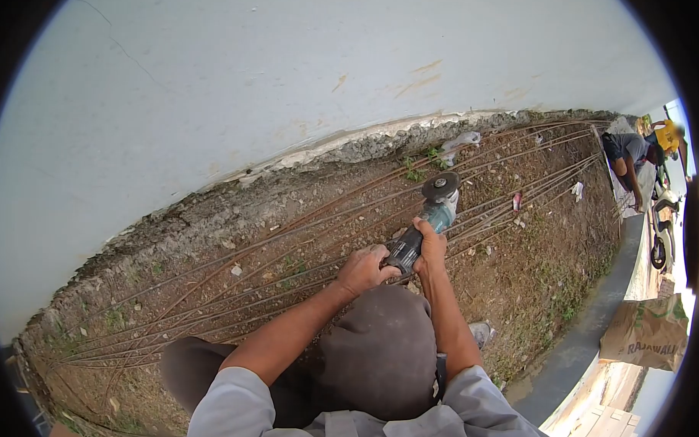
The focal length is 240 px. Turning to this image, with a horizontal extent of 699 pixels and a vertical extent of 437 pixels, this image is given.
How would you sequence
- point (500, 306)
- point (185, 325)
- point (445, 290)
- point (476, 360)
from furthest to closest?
point (500, 306)
point (185, 325)
point (445, 290)
point (476, 360)

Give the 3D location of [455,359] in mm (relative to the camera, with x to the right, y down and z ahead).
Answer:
(194, 250, 340)

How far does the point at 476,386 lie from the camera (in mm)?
259

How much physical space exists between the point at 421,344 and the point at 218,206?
1.821ft

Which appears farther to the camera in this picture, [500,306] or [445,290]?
[500,306]

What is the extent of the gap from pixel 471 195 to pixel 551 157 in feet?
1.995

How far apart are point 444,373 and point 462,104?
0.583 m

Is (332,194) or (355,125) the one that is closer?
(355,125)

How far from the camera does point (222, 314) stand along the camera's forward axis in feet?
1.970

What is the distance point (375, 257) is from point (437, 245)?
137mm

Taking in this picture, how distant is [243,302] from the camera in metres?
0.612

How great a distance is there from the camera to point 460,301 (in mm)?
681

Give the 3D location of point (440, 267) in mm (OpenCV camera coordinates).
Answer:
(186, 98, 449)

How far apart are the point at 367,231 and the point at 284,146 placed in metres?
0.359

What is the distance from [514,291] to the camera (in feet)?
2.319

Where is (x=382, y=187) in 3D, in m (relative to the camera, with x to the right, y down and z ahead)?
(0.097, -0.093, 0.692)

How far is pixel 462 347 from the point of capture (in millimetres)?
349

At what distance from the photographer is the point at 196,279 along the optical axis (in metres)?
0.607

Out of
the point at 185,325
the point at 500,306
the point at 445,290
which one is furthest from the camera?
the point at 500,306

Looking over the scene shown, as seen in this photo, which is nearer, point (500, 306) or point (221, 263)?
point (221, 263)

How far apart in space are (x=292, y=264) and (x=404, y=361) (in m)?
0.451

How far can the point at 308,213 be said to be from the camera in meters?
0.663

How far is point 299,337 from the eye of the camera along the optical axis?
33.0 centimetres
